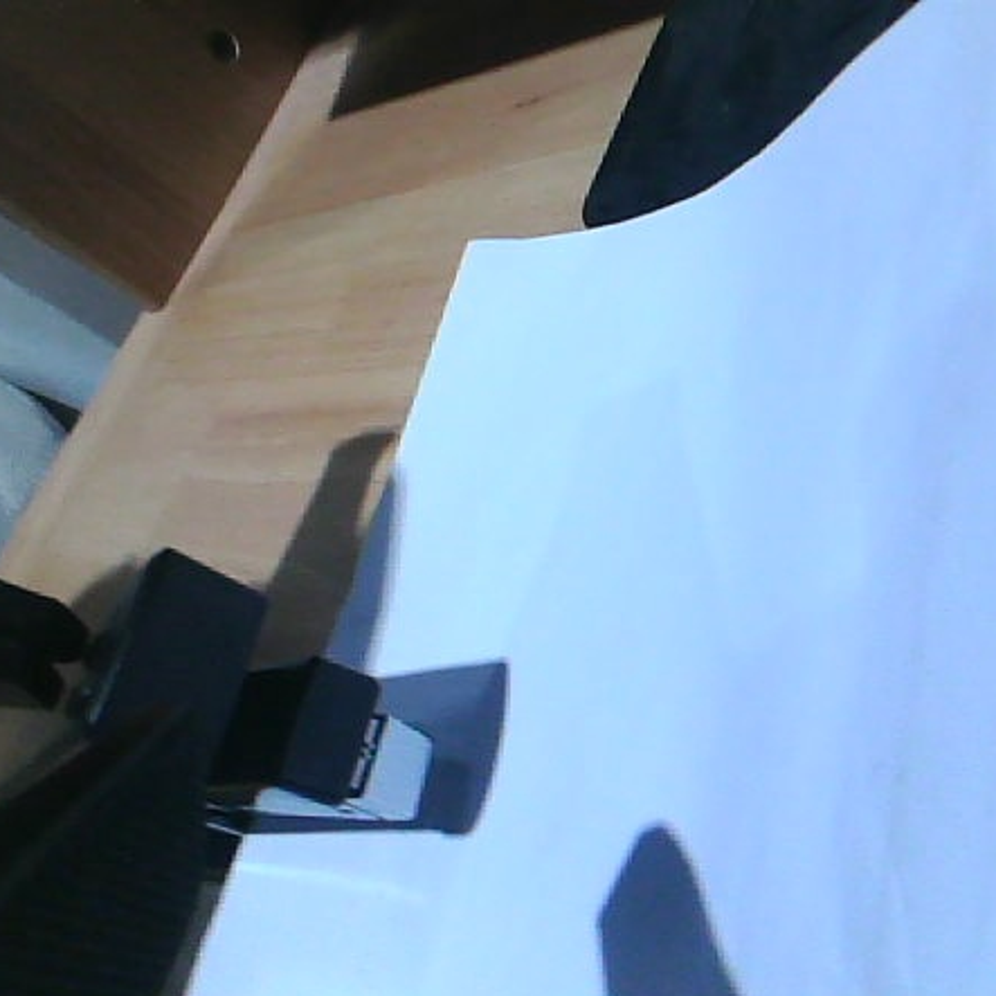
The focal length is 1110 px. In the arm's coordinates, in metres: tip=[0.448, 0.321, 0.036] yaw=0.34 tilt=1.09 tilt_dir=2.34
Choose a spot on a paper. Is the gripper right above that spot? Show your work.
Paper: at (806, 473)
Going straight down, the gripper lands at: (879, 899)
Gap right in the picture ≈ -0.004 m
Gap up in the picture ≈ 0.081 m
Picture right, in the arm's axes = (cos(yaw), sin(yaw)) = (cos(0.34), sin(0.34)) = (0.943, 0.333)
Picture up, in the arm's axes = (-sin(yaw), cos(yaw)) = (-0.333, 0.943)
Move = gap right × picture right + gap up × picture up = -0.004 × (0.943, 0.333) + 0.081 × (-0.333, 0.943) = (-0.031, 0.075) m
Target = tip + move = (0.448, 0.321) + (-0.031, 0.075) = (0.417, 0.396) m
Length of the move = √((-0.031)² + 0.075²) = 0.081 m
Lined up (within 0.02 m)? 0.081 ≥ 0.02, so no
